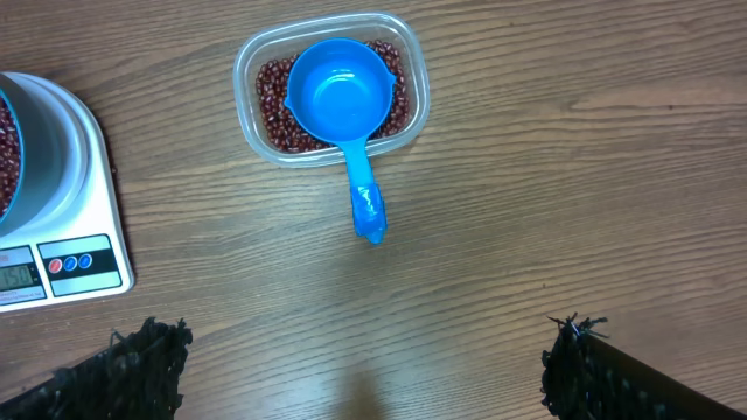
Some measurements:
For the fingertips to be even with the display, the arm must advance 22.8 centimeters.
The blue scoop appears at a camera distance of 35.1 centimeters.
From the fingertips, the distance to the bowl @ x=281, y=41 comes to 29.3 centimeters.
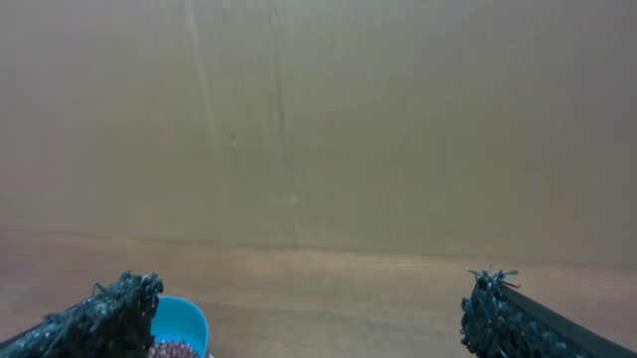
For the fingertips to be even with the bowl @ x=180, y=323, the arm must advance 21.9 centimeters.
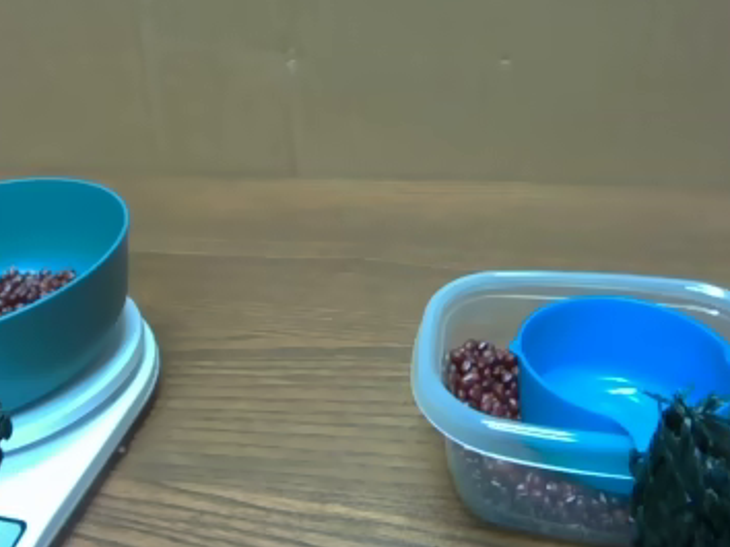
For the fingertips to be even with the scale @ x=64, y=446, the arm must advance 16.8 centimeters.
